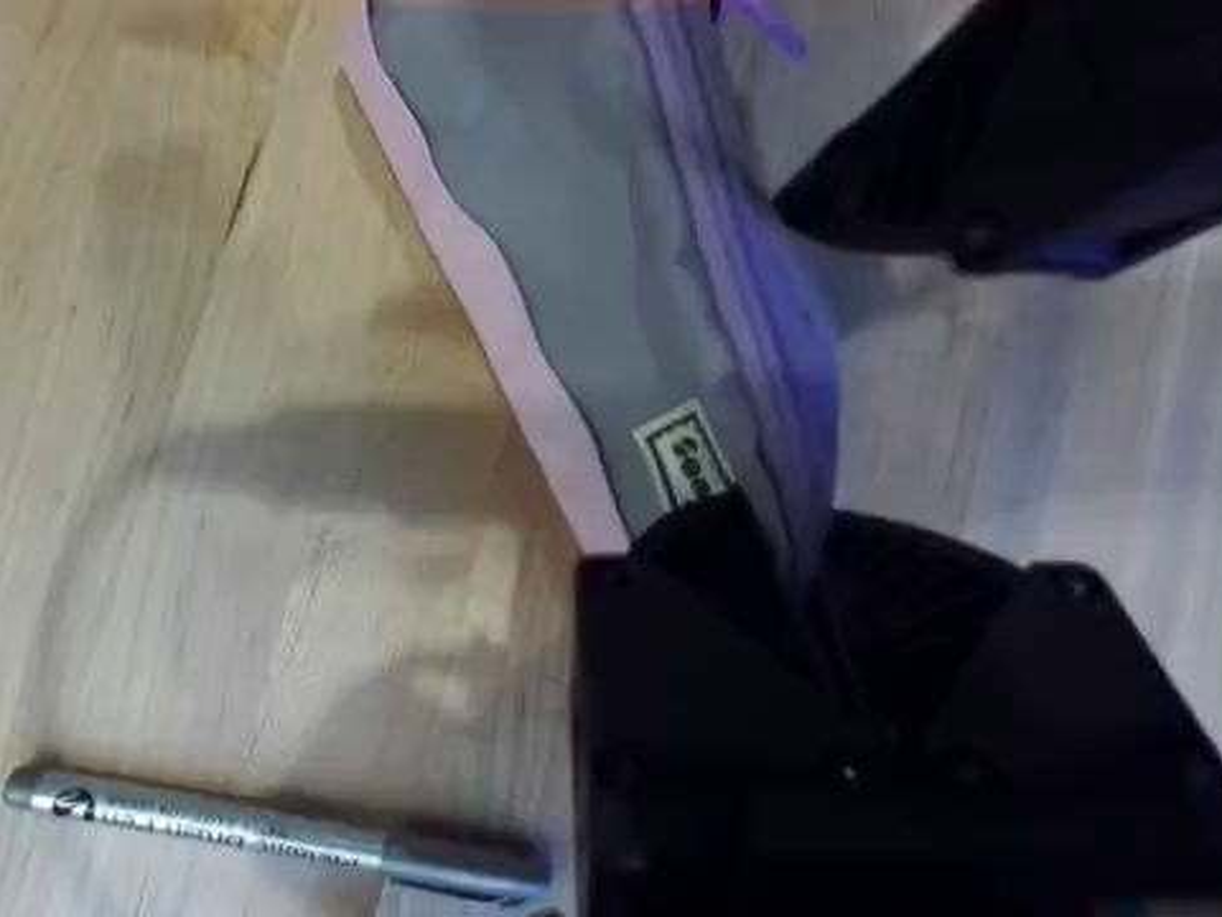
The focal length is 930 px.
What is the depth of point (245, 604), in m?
0.254
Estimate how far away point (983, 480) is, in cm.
27.6
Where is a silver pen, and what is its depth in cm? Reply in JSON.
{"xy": [273, 836], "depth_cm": 24.2}
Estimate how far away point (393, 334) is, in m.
0.265
